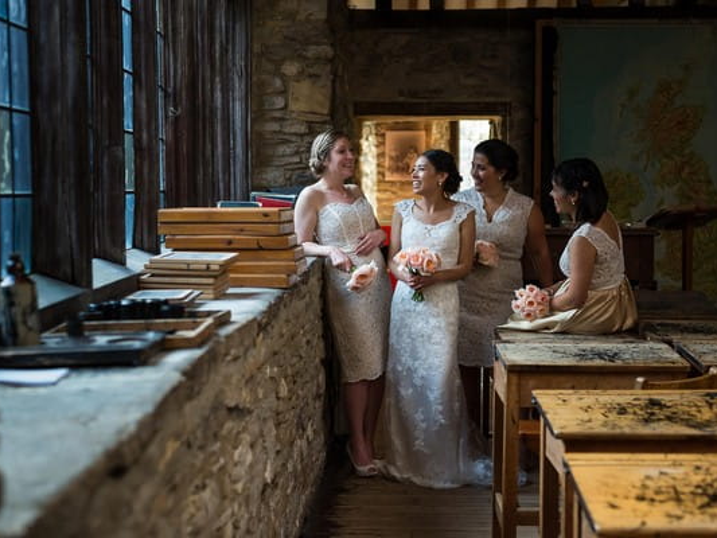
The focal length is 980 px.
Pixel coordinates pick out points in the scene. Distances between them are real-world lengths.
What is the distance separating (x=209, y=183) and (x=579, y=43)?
4708mm

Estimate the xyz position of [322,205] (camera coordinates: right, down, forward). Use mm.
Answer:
(-210, -370, 5684)

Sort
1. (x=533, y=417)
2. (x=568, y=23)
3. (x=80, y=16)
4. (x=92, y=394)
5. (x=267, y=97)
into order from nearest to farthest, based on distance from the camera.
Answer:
(x=92, y=394), (x=80, y=16), (x=533, y=417), (x=267, y=97), (x=568, y=23)

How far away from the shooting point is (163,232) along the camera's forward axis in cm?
421

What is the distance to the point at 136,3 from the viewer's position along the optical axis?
4.48 m

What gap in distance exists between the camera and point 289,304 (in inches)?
168

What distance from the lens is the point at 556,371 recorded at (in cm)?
386

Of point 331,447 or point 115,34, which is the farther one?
point 331,447

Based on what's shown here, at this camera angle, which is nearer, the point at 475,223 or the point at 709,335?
the point at 709,335

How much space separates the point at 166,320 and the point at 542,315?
2.64 m

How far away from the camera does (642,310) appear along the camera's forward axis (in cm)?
623

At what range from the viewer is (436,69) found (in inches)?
363

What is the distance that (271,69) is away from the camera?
7258 millimetres

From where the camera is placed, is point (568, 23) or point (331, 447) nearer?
point (331, 447)

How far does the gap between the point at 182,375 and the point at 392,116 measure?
7313 mm

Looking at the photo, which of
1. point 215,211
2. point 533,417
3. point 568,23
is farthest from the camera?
point 568,23

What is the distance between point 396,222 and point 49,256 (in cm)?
295

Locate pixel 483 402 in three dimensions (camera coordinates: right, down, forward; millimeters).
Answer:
(861, 922, 6748)

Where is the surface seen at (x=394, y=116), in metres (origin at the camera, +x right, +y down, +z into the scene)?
(0.35, -1.45, 9.32)

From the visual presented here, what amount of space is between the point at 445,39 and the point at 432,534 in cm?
558

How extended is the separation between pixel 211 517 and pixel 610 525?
109 cm

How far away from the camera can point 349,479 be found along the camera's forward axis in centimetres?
575

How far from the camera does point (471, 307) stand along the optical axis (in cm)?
596
